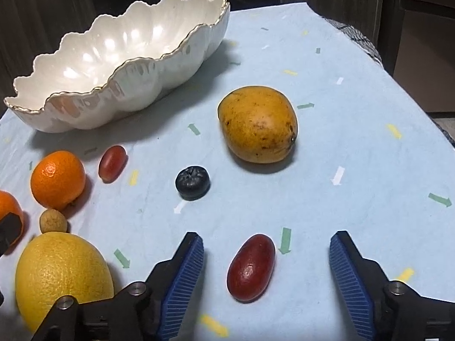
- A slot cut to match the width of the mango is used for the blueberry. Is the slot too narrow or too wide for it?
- too wide
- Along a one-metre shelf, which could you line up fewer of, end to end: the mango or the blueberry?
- the mango
